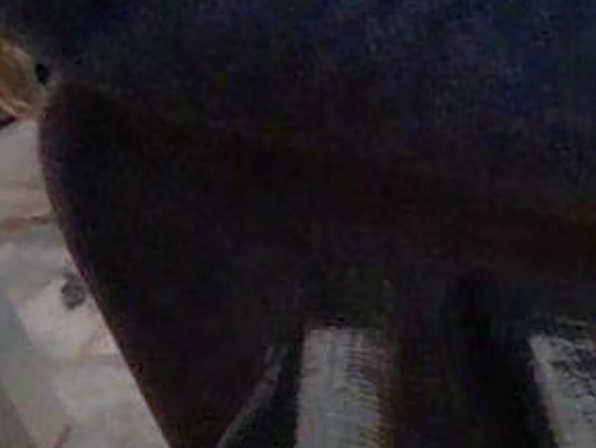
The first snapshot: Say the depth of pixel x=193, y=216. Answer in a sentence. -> Pixel x=193, y=216 sits 9.6 in from the camera.
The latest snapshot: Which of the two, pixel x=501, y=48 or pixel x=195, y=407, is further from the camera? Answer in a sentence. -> As for pixel x=501, y=48 and pixel x=195, y=407, the farther away is pixel x=195, y=407.
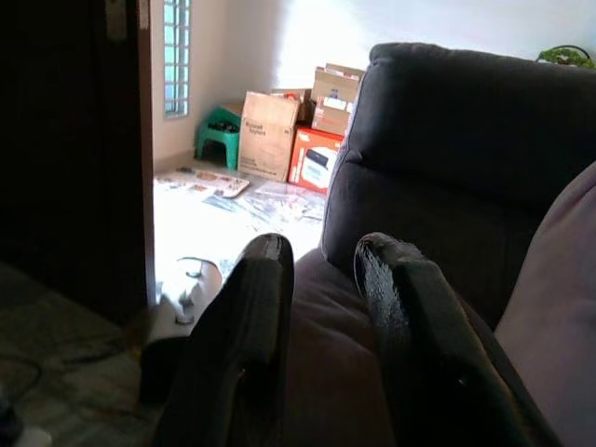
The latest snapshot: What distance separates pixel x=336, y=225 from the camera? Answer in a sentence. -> Along the camera's viewing axis, pixel x=336, y=225 is 25.4 in out.
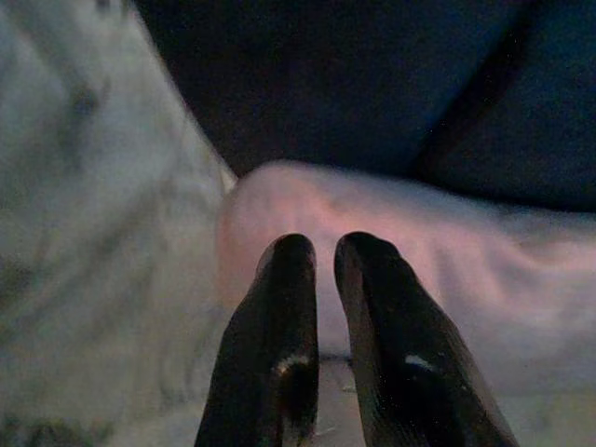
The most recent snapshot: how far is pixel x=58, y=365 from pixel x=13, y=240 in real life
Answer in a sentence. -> Measured in 3D, the distance from pixel x=13, y=240 to pixel x=58, y=365 is 7.2 in.
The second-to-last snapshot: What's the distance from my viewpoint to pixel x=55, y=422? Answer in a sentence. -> The estimated depth of pixel x=55, y=422 from the camera is 33.3 in.
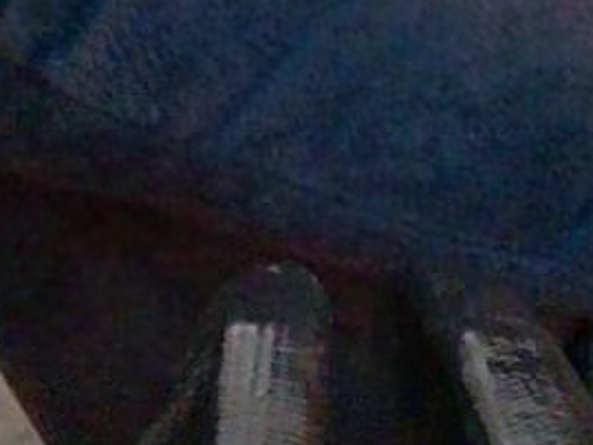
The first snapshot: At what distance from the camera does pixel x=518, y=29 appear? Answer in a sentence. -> The depth at pixel x=518, y=29 is 5.5 in.
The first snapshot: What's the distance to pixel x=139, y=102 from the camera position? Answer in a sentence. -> The camera is separated from pixel x=139, y=102 by 7.0 in.
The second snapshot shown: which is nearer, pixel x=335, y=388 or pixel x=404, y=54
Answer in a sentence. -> Of pixel x=335, y=388 and pixel x=404, y=54, the one in front from the camera's view is pixel x=335, y=388.
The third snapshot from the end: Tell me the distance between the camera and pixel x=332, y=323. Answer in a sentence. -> In camera coordinates, pixel x=332, y=323 has a depth of 20.1 in.
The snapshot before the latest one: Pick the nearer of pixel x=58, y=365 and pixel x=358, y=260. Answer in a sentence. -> Checking pixel x=58, y=365 against pixel x=358, y=260, the one with less depth is pixel x=358, y=260.
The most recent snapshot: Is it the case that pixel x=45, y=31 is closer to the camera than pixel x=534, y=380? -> no
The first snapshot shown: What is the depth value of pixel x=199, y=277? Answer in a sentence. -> Pixel x=199, y=277 has a depth from the camera of 10.2 in.
